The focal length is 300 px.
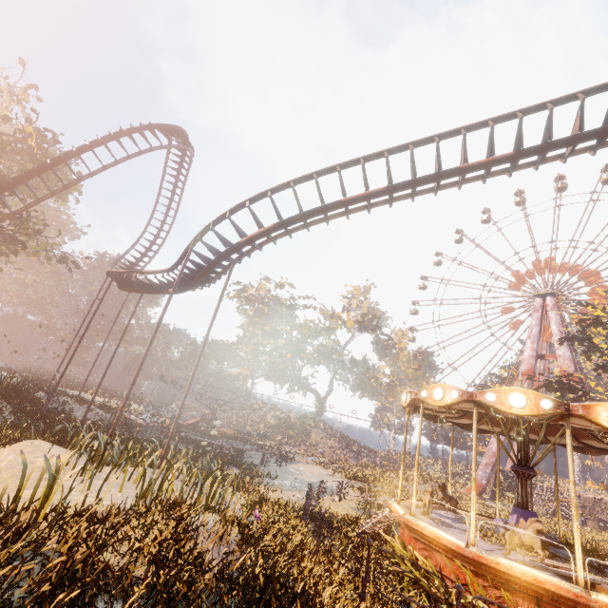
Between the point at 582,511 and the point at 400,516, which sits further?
the point at 582,511

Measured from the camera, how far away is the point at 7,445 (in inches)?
410

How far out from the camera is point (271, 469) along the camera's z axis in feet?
66.5

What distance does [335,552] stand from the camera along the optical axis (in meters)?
8.91

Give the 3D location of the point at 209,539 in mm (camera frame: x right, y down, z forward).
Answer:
(-1775, 4414, 5707)

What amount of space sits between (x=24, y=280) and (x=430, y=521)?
82.7 meters

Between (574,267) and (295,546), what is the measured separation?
176ft

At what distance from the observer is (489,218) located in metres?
55.3

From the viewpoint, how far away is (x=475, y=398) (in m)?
8.23

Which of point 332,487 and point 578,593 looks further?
point 332,487

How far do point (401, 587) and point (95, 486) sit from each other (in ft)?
27.0

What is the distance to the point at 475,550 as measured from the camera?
6.93 m

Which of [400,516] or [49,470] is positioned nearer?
[49,470]

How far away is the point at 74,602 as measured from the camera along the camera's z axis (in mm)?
3635

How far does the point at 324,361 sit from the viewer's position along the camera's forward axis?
2245 inches

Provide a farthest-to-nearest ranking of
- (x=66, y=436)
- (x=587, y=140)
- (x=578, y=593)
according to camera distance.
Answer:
(x=66, y=436)
(x=587, y=140)
(x=578, y=593)

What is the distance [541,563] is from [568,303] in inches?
1030

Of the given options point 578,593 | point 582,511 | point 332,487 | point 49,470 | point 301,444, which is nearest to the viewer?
point 49,470

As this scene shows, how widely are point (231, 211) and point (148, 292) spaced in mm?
10178

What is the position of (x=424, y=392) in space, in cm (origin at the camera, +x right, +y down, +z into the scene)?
(382, 282, 966)

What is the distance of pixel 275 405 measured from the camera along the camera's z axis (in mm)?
25406

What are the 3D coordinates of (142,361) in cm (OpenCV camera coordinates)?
(-630, 225, 1190)

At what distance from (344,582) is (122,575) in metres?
5.70
